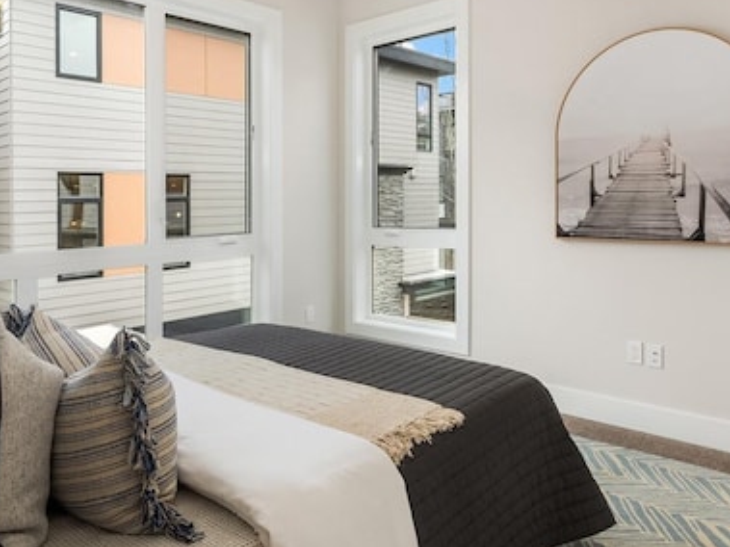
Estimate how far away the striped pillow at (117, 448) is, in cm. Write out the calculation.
Edge pixels: (123, 329), (165, 536)
True span ≈ 38.7 cm
Span in pixels = √((165 − 123)² + (536 − 329)²) = 211 px
Focal length ≈ 640 px
Depth = focal length × true span / span in pixels = 640 × 38.7 / 211 = 117.4 cm
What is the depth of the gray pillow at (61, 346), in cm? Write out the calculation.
Edge pixels: (27, 313), (99, 359)
True span ≈ 19.0 cm
Span in pixels = √((99 − 27)² + (359 − 313)²) = 85 px
Depth = focal length × true span / span in pixels = 640 × 19.0 / 85 = 143.1 cm
